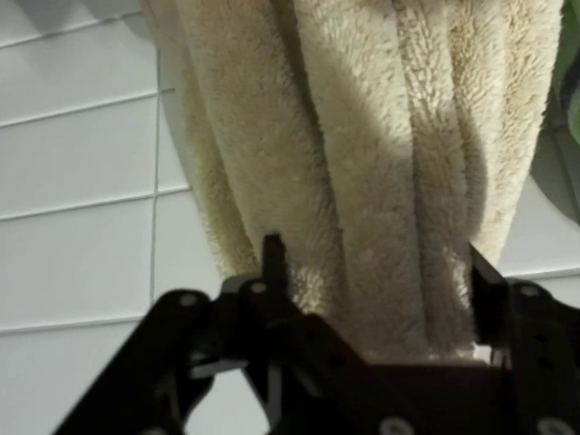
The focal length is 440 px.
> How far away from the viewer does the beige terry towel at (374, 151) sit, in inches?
about 5.4 inches
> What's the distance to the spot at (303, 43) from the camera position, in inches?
about 5.7 inches
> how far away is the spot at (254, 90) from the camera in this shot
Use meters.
about 0.153 meters
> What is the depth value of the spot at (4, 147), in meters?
about 0.302 meters
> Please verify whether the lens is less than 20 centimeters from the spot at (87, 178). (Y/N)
N
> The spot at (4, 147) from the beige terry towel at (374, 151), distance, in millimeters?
about 278 millimeters
